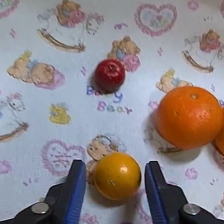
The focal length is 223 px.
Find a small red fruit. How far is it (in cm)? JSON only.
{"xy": [109, 75], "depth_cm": 17.3}
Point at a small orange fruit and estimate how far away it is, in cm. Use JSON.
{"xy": [118, 176], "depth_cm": 11.7}
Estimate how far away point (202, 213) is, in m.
0.072
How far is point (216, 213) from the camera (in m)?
0.137
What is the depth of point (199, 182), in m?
0.151
